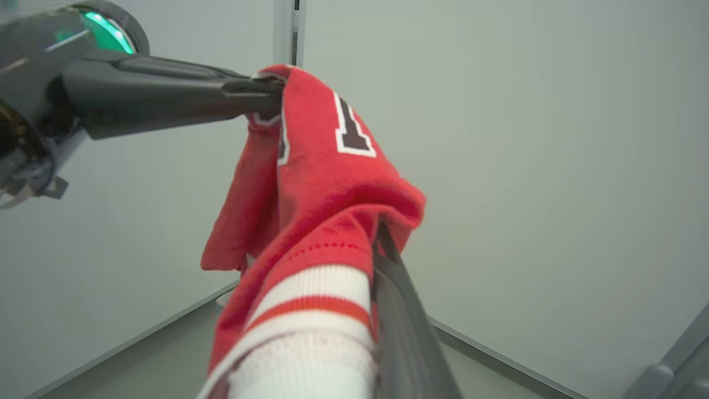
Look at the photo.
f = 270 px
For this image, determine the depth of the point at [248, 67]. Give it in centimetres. 58.6 centimetres.
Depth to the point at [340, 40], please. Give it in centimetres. 65.4 centimetres.
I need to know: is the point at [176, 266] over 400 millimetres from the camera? Yes.
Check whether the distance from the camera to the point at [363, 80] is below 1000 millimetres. Yes.
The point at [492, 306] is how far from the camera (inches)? 25.3 inches.
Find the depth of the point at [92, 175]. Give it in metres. 0.418 metres.
